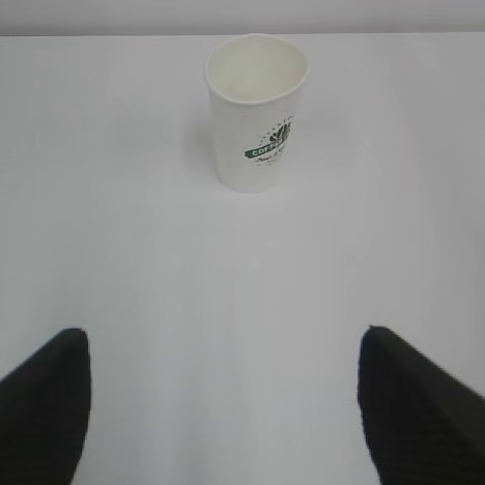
In which direction and by how much should the end effector translate sideways to align with the paper cup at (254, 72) in centimeters?
Right by 3.0 cm
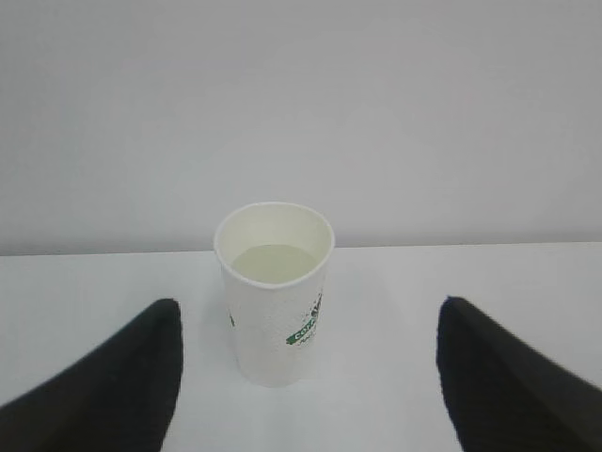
In which direction and by how much should the end effector translate sideways to align with the paper cup in centimeters?
Left by 2.0 cm
